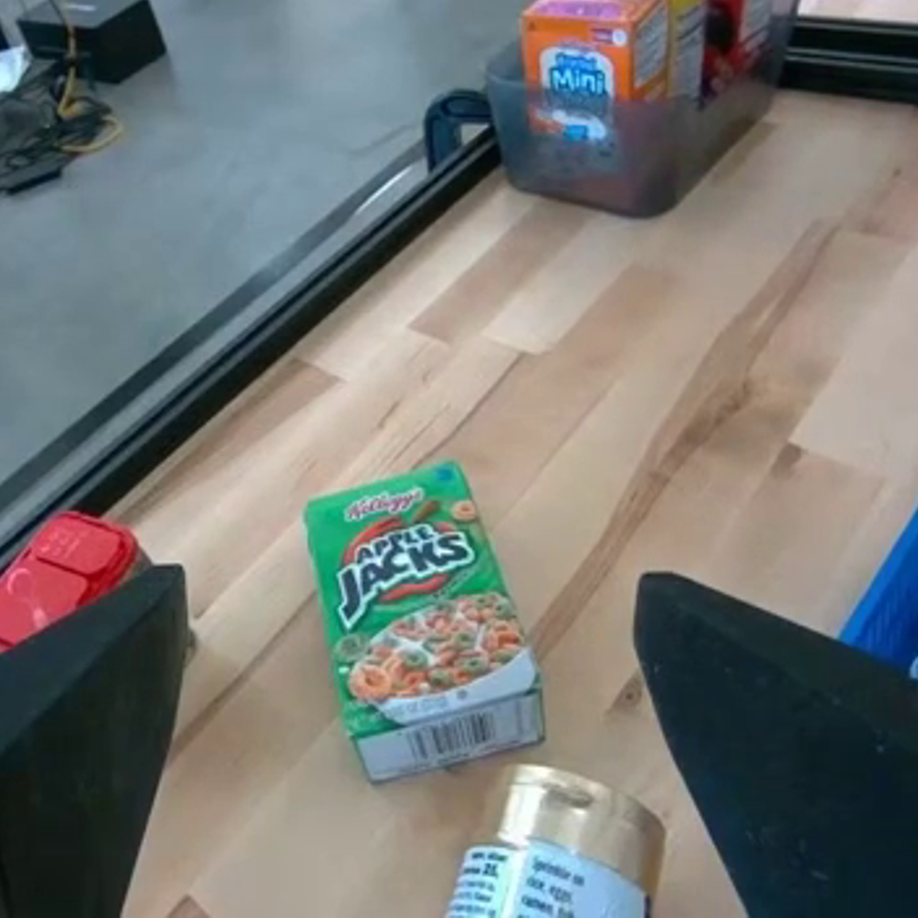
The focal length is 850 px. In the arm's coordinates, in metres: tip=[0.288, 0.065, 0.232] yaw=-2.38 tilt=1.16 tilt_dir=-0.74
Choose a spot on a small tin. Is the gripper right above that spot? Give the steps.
Small tin: at (569, 856)
Going straight down, the gripper lands: below the picture
Offset right in the picture ≈ 0.035 m
Offset up in the picture ≈ 0.033 m
Picture right, in the arm's axes = (cos(yaw), sin(yaw)) = (cos(-2.38), sin(-2.38)) = (-0.724, -0.690)
Picture up, in the arm's axes = (-sin(yaw), cos(yaw)) = (0.690, -0.724)
Move = offset right × picture right + offset up × picture up = 0.035 × (-0.724, -0.690) + 0.033 × (0.690, -0.724) = (-0.003, -0.048) m
New position = tip + move = (0.288, 0.065) + (-0.003, -0.048) = (0.285, 0.017) m
Distance to move = √((-0.003)² + (-0.048)²) = 0.048 m
Lined up (within 0.02 m)? 0.048 ≥ 0.02, so no
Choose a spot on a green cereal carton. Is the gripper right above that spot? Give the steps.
Green cereal carton: at (429, 653)
Going straight down, the gripper lands: below the picture
Offset right in the picture ≈ -0.002 m
Offset up in the picture ≈ 0.117 m
Picture right, in the arm's axes = (cos(yaw), sin(yaw)) = (cos(-2.38), sin(-2.38)) = (-0.724, -0.690)
Picture up, in the arm's axes = (-sin(yaw), cos(yaw)) = (0.690, -0.724)
Move = offset right × picture right + offset up × picture up = -0.002 × (-0.724, -0.690) + 0.117 × (0.690, -0.724) = (0.082, -0.083) m
New position = tip + move = (0.288, 0.065) + (0.082, -0.083) = (0.370, -0.018) m
Distance to move = √(0.082² + (-0.083)²) = 0.117 m
Lined up (within 0.02 m)? 0.117 ≥ 0.02, so no
